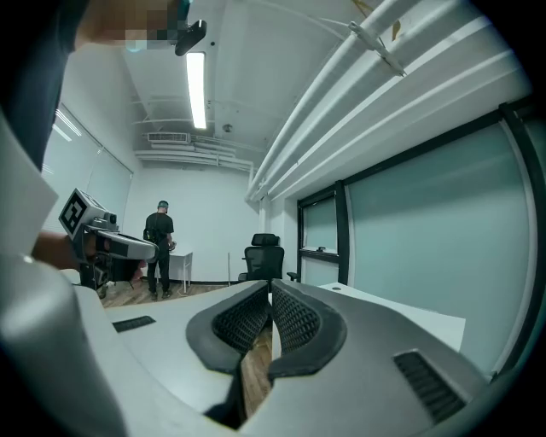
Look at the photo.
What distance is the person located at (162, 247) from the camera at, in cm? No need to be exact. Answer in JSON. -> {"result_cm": 165}
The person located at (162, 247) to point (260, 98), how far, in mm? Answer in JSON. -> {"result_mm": 2926}
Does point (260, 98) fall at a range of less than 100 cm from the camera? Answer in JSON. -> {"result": false}
